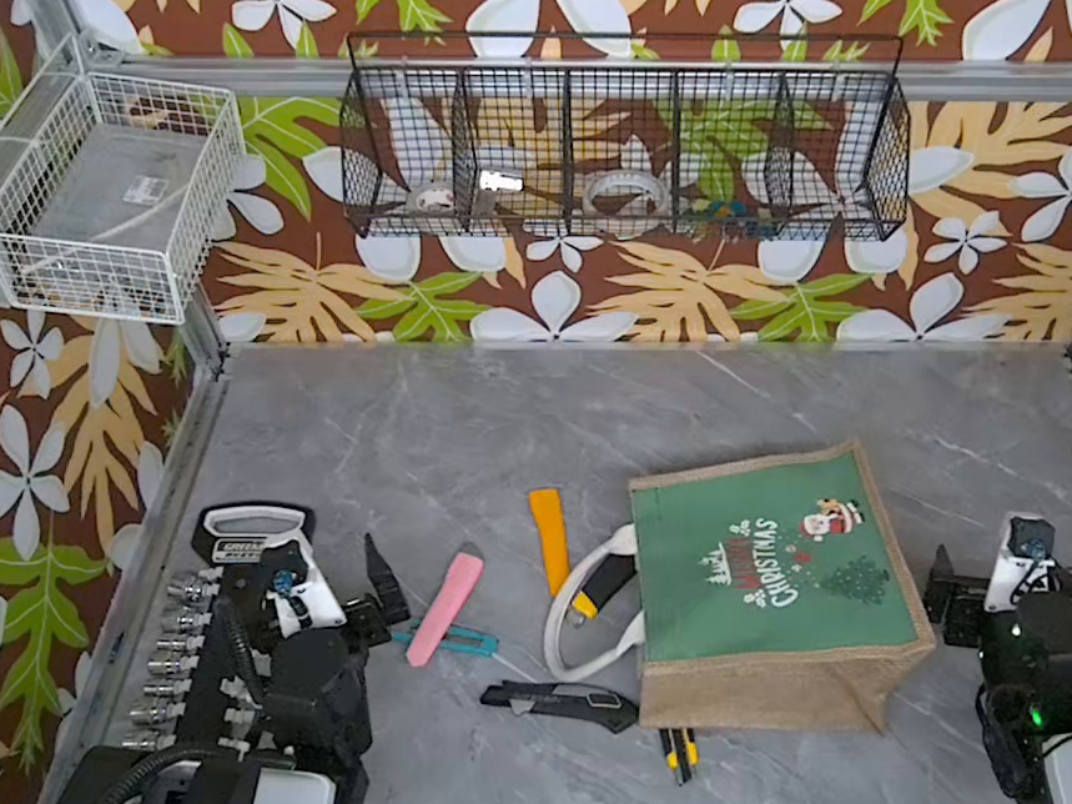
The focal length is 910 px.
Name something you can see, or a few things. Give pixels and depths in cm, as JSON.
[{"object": "black wire basket", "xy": [509, 137], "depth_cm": 101.2}, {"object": "white wire basket", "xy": [99, 196], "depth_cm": 86.5}]
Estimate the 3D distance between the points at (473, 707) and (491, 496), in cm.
26.2
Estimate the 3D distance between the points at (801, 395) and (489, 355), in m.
0.418
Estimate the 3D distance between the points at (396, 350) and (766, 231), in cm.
53.9
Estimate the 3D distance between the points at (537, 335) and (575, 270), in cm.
12.3
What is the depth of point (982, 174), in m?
1.061
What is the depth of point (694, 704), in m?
0.885
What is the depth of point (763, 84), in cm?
93.3
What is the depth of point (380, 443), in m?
1.124
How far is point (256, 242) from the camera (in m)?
1.126
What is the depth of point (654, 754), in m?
0.891
